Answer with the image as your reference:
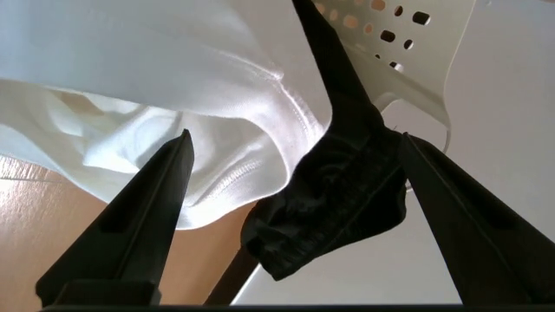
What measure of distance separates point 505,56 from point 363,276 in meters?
0.680

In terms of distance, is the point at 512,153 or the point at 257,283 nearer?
the point at 512,153

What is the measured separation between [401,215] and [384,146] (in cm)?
9.7

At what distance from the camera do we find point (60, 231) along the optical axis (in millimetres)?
513

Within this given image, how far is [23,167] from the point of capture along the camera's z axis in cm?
42.6

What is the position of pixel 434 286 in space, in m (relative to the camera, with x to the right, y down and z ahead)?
(0.392, 0.322, 0.686)

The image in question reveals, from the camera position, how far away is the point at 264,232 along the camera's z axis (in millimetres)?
299

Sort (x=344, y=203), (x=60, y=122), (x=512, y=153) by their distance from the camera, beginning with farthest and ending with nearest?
(x=512, y=153) > (x=344, y=203) > (x=60, y=122)

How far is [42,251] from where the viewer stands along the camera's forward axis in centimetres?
51.4

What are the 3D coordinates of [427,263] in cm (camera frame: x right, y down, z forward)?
(38.6, 27.2, 70.7)

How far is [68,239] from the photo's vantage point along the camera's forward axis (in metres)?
0.533

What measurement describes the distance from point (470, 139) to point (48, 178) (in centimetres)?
90.8

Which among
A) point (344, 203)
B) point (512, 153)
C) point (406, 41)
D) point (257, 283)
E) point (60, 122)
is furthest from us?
point (257, 283)

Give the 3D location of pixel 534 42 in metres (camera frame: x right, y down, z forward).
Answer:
(0.621, -0.271, 0.668)

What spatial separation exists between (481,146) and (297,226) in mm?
636

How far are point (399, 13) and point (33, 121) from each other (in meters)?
0.451

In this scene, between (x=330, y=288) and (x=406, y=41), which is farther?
(x=330, y=288)

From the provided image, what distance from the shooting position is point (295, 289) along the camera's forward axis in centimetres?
90.2

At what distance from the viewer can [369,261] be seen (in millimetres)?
789

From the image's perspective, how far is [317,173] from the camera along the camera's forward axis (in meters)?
0.295

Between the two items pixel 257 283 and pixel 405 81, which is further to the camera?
pixel 257 283

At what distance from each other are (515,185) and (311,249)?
1.977 ft

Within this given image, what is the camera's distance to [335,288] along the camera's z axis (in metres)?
0.824
